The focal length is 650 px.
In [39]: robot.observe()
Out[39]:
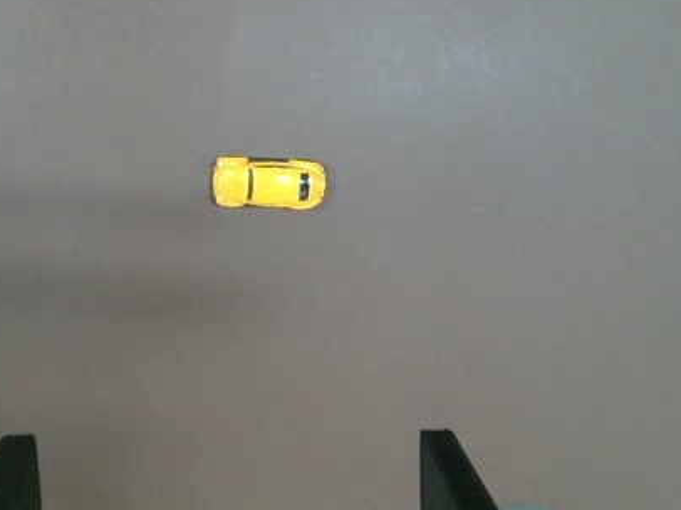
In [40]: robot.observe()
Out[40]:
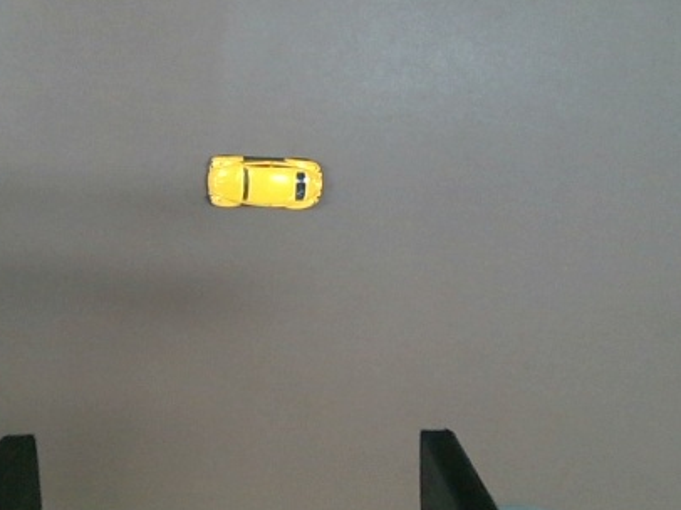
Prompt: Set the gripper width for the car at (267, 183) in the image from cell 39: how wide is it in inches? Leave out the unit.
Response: 1.7

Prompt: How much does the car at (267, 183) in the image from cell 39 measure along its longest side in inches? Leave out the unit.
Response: 4.1

